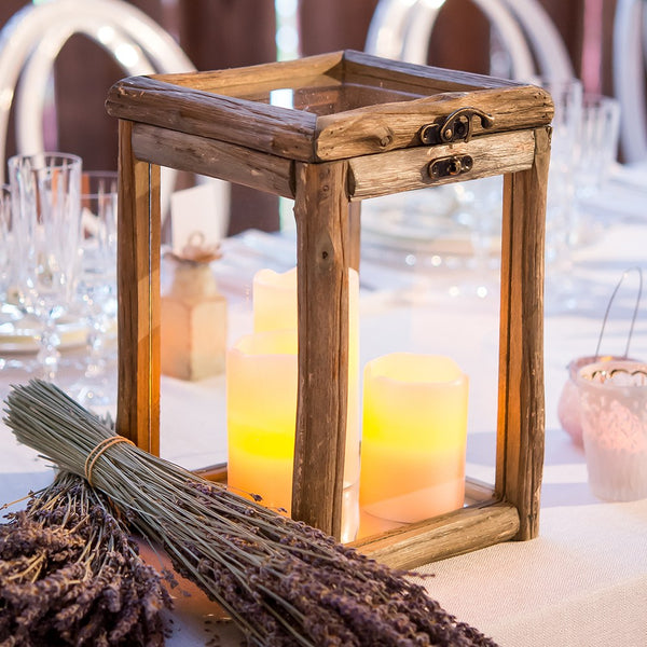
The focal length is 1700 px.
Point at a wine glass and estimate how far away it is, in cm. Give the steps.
Location: (97, 283)
Edges: (95, 405), (99, 170)
Apparent size = sqrt((99 - 95)^2 + (405 - 170)^2) = 235 px
True size ≈ 18.4 cm
Distance = focal length * true size / apparent size = 1700 * 18.4 / 235 = 133.1 cm
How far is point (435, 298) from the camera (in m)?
1.539
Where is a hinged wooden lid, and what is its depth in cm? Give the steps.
Location: (332, 106)
Edges: (106, 102), (552, 106)
Apparent size = sqrt((552 - 106)^2 + (106 - 102)^2) = 446 px
True size ≈ 26.3 cm
Distance = focal length * true size / apparent size = 1700 * 26.3 / 446 = 100.2 cm
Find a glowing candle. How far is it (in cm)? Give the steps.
Location: (263, 414)
Edges: (263, 332), (263, 503)
Apparent size = 503 - 332 = 171 px
True size ≈ 10.5 cm
Distance = focal length * true size / apparent size = 1700 * 10.5 / 171 = 104.4 cm
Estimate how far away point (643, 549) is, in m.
1.064
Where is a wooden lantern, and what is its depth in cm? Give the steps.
Location: (327, 189)
Edges: (236, 72), (525, 538)
Apparent size = sqrt((525 - 236)^2 + (538 - 72)^2) = 548 px
True size ≈ 32.6 cm
Distance = focal length * true size / apparent size = 1700 * 32.6 / 548 = 101.1 cm
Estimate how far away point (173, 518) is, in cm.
96.9
